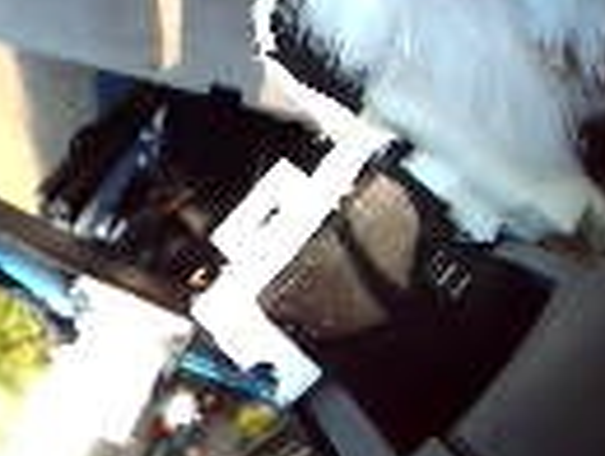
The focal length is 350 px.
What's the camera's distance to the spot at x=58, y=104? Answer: Around 0.966 m
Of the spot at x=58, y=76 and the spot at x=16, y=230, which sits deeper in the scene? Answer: The spot at x=58, y=76
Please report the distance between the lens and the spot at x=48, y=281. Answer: Around 0.358 m
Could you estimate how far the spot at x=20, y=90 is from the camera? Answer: Around 0.923 m
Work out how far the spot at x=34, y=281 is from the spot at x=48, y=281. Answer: Around 0.029 m
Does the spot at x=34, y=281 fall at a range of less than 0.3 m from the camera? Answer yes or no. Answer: No
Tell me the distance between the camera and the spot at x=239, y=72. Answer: Around 0.357 m
